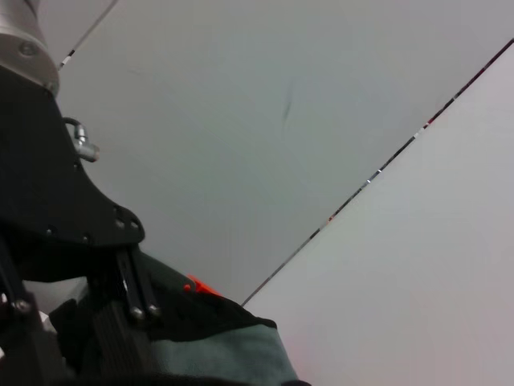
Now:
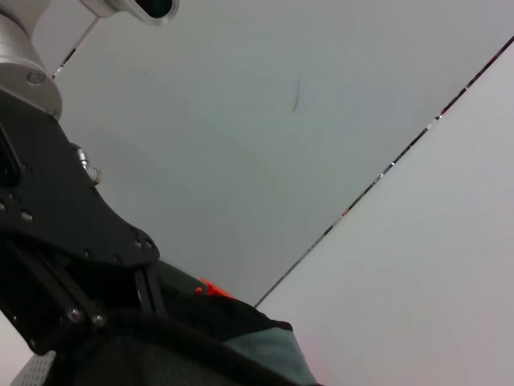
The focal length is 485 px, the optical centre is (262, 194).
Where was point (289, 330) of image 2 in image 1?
[273, 327]
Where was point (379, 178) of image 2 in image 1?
[366, 183]
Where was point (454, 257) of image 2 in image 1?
[435, 262]
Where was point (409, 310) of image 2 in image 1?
[390, 311]
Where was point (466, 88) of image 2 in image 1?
[454, 98]
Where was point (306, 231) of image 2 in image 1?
[294, 233]
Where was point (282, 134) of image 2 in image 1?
[273, 138]
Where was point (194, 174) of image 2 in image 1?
[187, 173]
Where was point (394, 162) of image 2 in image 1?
[381, 169]
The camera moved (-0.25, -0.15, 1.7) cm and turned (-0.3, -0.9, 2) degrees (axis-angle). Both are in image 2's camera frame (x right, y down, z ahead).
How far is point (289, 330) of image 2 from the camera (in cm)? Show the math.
In image 1: (273, 327)
Lens distortion: small
With the camera's turn undone = (273, 327) rotated by (0.3, 0.9, -2) degrees = (285, 324)
Parallax in y = 324 - 330 = -6 px, too small to triangulate
Estimated depth: about 53.4 cm
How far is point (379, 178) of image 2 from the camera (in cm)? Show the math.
In image 1: (366, 183)
Lens distortion: small
With the camera's turn undone = (366, 183) rotated by (0.3, 0.9, -2) degrees = (374, 177)
Parallax in x = 374 - 379 = -5 px, too small to triangulate
Estimated depth: about 68.2 cm
